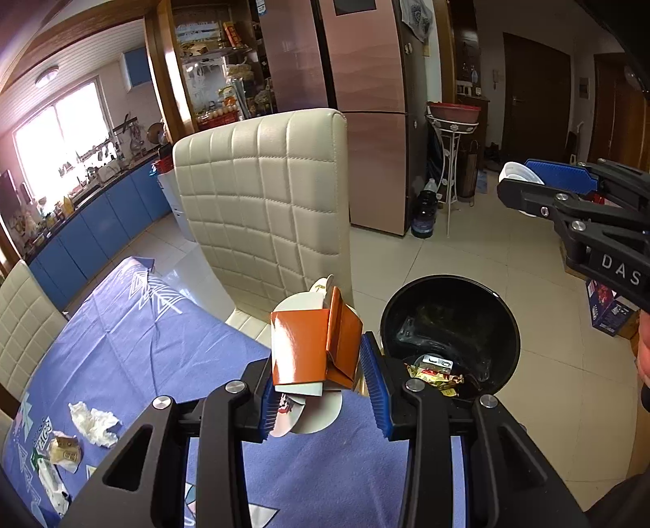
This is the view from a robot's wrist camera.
Prompt: At which pixel can you see a blue tablecloth, and how far away, in inches?
Response: (154, 349), 11 inches

Prompt: Where along the depth axis is the surface at (379, 293), counting from the camera? Round it.
Response: About 50 inches.

Prompt: Depth reading at the surface at (482, 213)? Round it.
Response: About 67 inches.

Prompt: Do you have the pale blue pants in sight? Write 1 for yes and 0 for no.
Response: 0

Prompt: Find any bin. Give the pixel, then the depth in inches.
Response: (451, 317), 17 inches

